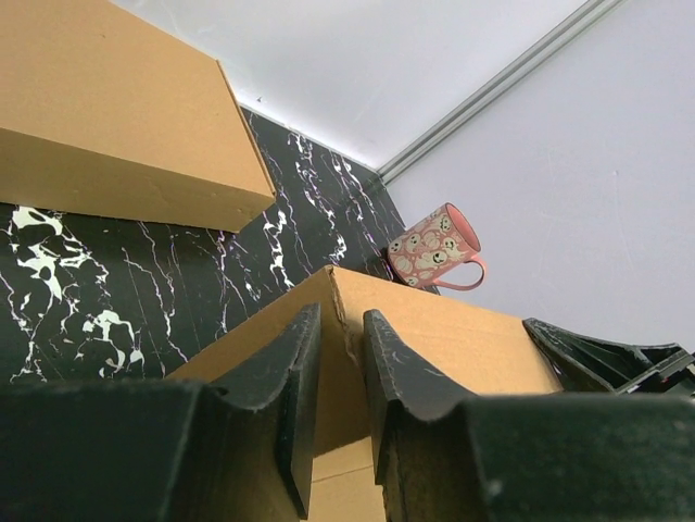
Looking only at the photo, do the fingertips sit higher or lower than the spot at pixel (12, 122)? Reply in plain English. In the photo, the fingertips appear lower than the spot at pixel (12, 122).
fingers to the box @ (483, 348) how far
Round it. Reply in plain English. About 11 centimetres from the box @ (483, 348).
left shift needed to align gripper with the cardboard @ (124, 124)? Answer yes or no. Yes
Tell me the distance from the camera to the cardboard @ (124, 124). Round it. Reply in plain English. It's 29 centimetres away.
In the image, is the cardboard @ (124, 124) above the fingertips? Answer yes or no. Yes.
